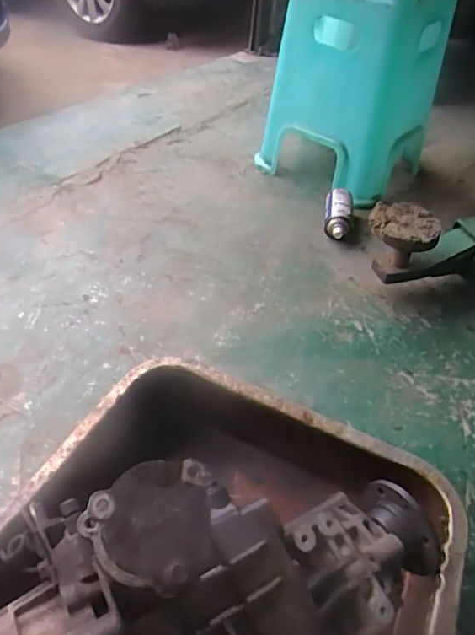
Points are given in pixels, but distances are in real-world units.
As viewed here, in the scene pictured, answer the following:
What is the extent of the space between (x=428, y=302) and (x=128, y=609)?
0.780 meters

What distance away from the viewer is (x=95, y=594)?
1.151ft

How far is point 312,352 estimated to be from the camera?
82.1cm

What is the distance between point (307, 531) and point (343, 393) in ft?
1.095

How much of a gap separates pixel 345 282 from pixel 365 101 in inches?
19.56

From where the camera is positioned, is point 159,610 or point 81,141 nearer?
point 159,610

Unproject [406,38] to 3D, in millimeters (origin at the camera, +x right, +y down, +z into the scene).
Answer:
(346, -571, 987)

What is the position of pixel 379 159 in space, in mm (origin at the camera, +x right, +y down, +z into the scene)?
(372, -413, 1262)

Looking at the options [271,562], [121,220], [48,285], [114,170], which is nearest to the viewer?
[271,562]

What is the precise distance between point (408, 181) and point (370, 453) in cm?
91.4

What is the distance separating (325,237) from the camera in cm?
104.4

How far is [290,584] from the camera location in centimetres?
39.8

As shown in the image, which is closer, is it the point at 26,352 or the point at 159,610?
the point at 159,610

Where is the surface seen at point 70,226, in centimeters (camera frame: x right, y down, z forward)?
(-37.1, -20.2, 106.5)

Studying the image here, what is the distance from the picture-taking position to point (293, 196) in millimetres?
1213

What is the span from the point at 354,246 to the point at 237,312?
396 millimetres

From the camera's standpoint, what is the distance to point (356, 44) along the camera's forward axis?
1.024 metres

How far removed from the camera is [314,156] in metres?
1.284

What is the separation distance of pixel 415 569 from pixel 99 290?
0.675 meters

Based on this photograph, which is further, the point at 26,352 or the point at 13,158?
the point at 13,158

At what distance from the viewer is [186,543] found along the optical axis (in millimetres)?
334

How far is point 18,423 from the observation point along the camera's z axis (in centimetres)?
69.0

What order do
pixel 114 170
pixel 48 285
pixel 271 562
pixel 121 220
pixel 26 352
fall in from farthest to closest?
pixel 114 170 > pixel 121 220 > pixel 48 285 > pixel 26 352 > pixel 271 562
